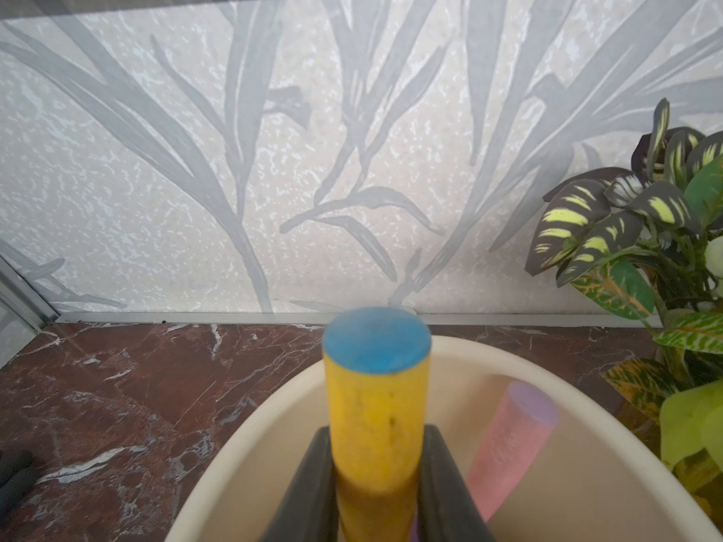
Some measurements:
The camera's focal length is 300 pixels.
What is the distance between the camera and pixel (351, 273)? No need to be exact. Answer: roughly 44 cm
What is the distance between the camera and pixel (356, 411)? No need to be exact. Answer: roughly 7 cm
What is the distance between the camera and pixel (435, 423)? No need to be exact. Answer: roughly 20 cm
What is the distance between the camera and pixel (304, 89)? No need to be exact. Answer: roughly 31 cm
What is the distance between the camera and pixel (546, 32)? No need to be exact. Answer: roughly 26 cm
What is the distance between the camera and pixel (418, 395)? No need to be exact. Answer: roughly 7 cm
